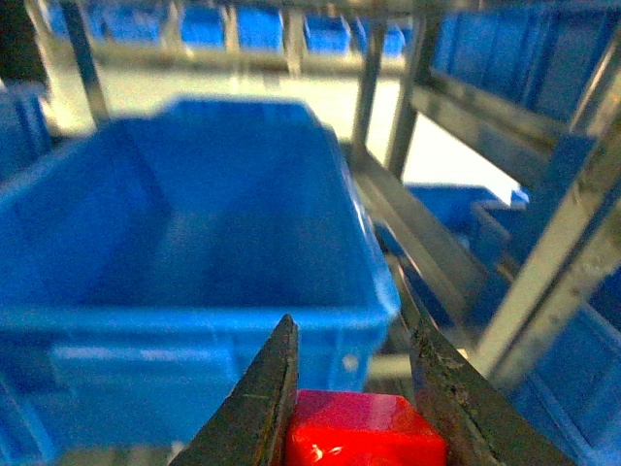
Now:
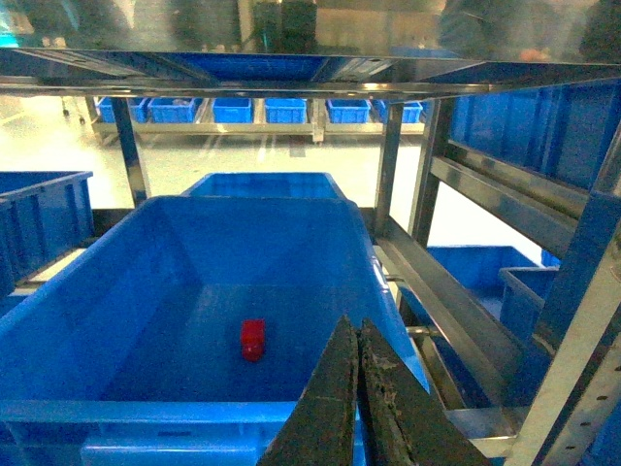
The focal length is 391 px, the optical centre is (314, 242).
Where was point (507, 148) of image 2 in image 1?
[489, 78]
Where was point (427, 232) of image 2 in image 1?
[403, 168]
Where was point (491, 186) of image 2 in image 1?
[470, 118]
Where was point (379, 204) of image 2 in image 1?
[356, 138]
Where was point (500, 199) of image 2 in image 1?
[479, 131]
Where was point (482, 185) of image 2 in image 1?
[462, 117]
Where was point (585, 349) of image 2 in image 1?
[546, 273]
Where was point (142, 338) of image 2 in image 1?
[110, 261]
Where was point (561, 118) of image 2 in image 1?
[547, 47]
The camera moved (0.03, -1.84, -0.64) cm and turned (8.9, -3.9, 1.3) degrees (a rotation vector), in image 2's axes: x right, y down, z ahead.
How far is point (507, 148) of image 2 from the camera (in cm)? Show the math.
In image 1: (489, 78)
Lens distortion: small
With the camera's turn undone = (489, 78) rotated by (-8.9, 3.9, -1.3) degrees = (509, 138)
Shift in y = 138 - 148 = -10 px
Pixels from centre = 138 - 242 = -104 px
Depth = (focal length * move down - pixels from centre * move ahead) / shift = (391 * (-1.84) - (-104) * (-0.64)) / (-10) = (-719.44 - 66.56) / (-10) = -786 / (-10) = 78.6 cm
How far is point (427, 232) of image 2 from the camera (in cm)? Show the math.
In image 1: (403, 168)
Lens distortion: small
With the camera's turn undone = (403, 168) rotated by (-8.9, 3.9, -1.3) degrees = (429, 227)
Shift in y = 227 - 232 = -5 px, too small to triangulate
Estimated depth ~ 106.2 cm
